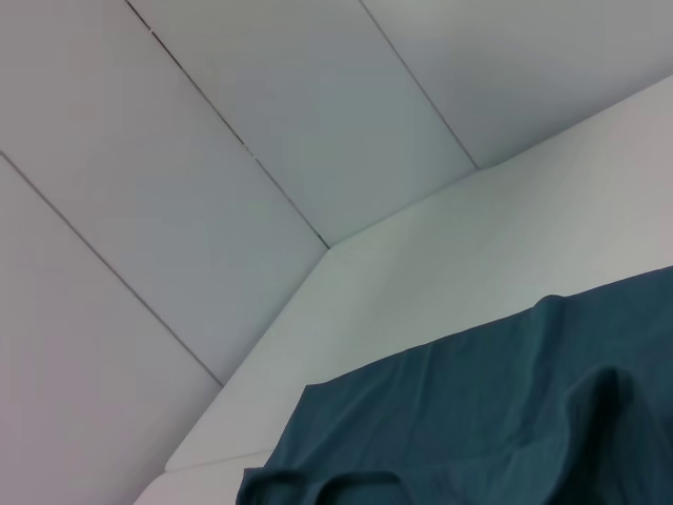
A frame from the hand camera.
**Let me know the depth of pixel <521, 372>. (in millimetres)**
about 541 millimetres

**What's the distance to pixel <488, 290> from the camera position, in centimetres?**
about 72.7 centimetres

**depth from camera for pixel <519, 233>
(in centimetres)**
about 80.0 centimetres

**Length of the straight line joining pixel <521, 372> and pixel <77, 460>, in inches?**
about 30.1 inches

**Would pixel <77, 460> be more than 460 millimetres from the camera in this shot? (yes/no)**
yes

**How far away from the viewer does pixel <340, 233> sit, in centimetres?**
about 138.8 centimetres

